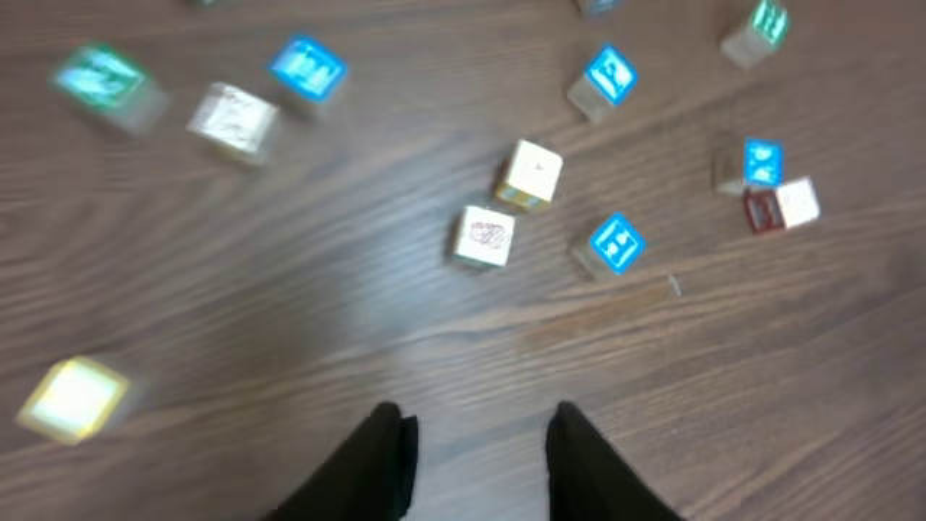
After a horizontal flip of the picture, which one should I tell a viewer is the rightmost, the blue-faced cube @ (615, 242) or the yellow cube @ (70, 398)?
=> The yellow cube
Imagine arms parked at each side of the frame. Which arm, right or left, would need to stretch less to reach the yellow cube @ (70, 398)?
=> Left
Which side edge of the frame is the blue-faced cube @ (615, 242) farthest from: left or right?
=> Left
